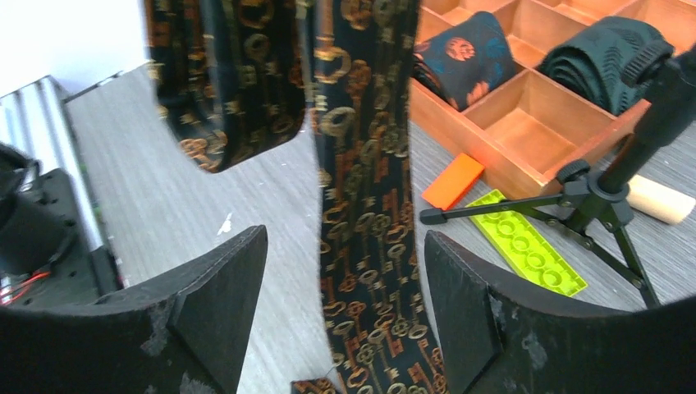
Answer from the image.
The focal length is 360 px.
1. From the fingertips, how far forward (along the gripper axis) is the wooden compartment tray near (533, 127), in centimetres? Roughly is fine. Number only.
18
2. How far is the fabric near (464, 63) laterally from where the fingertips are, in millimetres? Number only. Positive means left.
-99
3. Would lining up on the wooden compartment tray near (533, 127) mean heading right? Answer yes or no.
Yes
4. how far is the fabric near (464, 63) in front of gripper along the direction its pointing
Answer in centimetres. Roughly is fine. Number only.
19
